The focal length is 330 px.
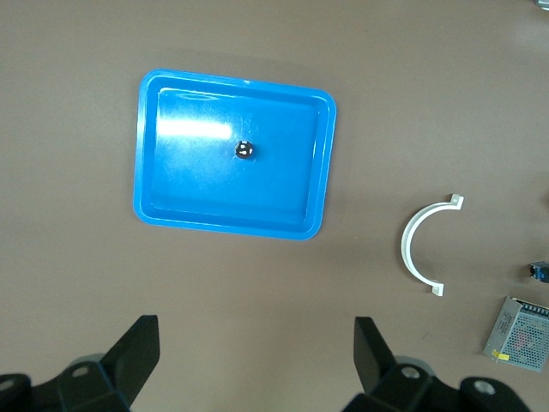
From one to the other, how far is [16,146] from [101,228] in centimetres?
20.0

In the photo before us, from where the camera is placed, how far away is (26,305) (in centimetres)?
62.1

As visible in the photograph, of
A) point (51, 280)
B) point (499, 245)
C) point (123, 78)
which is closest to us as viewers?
point (123, 78)

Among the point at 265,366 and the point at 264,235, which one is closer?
the point at 264,235

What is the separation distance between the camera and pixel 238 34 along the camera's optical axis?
57.1 centimetres

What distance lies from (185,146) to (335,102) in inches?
11.04

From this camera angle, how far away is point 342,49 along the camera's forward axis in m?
0.584

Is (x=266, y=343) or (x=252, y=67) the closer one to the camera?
(x=252, y=67)

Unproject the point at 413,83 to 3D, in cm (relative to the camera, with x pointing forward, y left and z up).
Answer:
(60.0, -24.8, 22.9)

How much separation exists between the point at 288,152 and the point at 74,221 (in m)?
0.411

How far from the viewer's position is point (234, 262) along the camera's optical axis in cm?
63.2

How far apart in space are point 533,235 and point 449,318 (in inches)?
9.25

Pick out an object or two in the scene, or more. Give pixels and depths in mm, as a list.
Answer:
- blue tray (232,230): 597 mm

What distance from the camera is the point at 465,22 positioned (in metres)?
0.589

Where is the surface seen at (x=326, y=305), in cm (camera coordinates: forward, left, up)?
(65.6, -9.7, -18.8)

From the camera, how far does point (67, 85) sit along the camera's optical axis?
0.567m

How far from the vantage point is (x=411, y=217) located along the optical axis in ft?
2.093

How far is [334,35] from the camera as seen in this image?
1.902 feet
